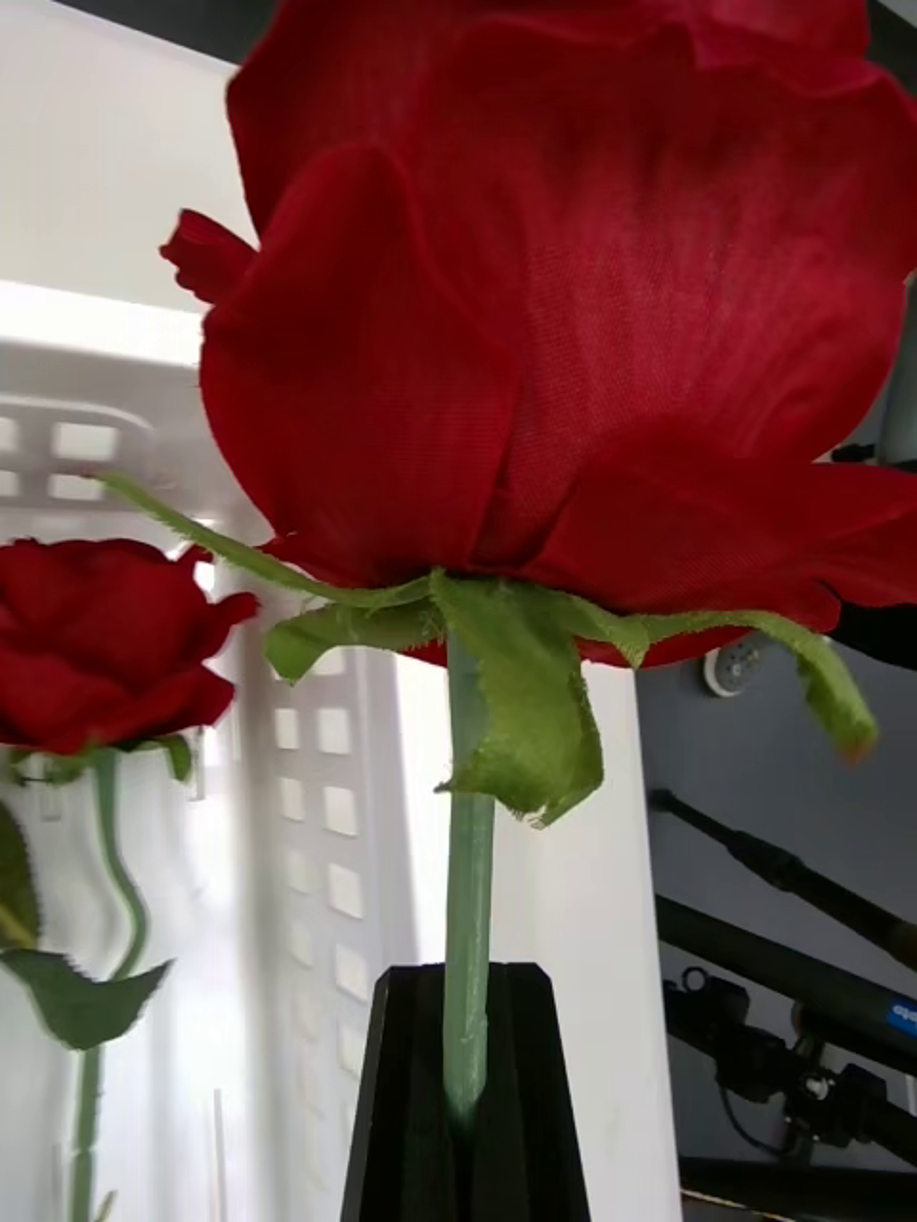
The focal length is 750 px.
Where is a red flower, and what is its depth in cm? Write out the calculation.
Position in the image: (77, 642)
Endpoints: (127, 541), (127, 739)
Size in pixels = 739 - 541 = 198 px
Actual size ≈ 5.5 cm
Depth = focal length × actual size / size in pixels = 750 × 5.5 / 198 = 20.8 cm
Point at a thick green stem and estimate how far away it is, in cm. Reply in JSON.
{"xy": [106, 766], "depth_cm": 22.7}
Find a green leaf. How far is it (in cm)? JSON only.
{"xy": [71, 1007], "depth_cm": 19.0}
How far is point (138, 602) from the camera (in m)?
0.202
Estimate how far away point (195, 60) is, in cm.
31.3
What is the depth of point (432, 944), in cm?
20.2
